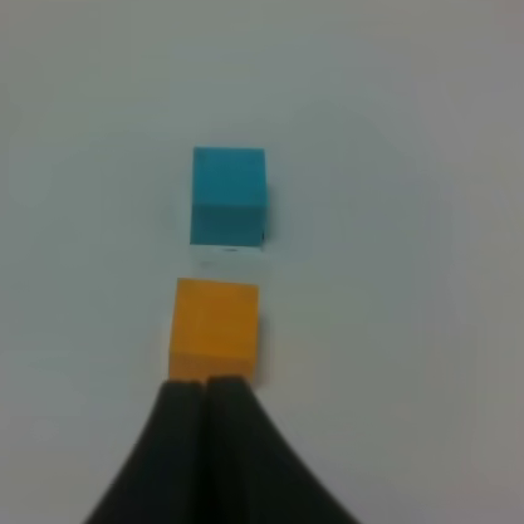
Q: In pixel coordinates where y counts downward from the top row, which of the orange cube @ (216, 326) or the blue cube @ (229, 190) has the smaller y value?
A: the blue cube
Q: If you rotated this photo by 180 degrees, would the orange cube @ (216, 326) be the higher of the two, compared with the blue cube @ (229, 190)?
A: yes
